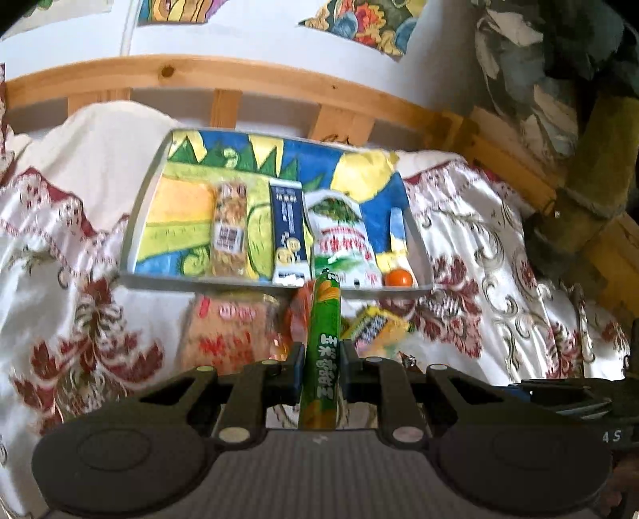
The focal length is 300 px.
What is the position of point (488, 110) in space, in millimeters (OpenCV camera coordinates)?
(412, -414, 561)

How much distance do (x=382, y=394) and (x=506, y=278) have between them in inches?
15.86

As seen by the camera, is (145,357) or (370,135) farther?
(370,135)

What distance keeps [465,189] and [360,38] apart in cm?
36.0

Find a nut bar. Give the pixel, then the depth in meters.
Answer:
[230, 232], 0.296 meters

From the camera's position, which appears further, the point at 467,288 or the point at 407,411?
the point at 467,288

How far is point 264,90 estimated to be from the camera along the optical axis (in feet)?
1.346

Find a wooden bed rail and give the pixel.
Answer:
[240, 76]

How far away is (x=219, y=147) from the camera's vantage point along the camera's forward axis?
1.271 ft

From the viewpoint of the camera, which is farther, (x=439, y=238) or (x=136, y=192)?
(x=439, y=238)

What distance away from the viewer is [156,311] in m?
0.251

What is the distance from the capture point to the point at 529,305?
362 millimetres

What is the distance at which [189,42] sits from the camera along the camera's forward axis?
1.130 feet

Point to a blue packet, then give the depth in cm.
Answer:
[290, 236], 34.6 cm

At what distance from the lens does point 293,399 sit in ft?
0.316

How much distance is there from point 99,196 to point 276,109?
331 millimetres

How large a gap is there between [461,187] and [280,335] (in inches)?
15.57

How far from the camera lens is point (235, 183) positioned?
334 mm

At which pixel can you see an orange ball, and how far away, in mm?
[398, 276], 342 mm

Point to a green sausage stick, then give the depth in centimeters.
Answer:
(324, 319), 16.1 centimeters

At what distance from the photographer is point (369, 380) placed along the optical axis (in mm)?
99

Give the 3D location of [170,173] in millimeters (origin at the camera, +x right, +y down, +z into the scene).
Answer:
(-208, -143, 350)

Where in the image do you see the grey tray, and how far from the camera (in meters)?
(132, 224), 0.270 meters
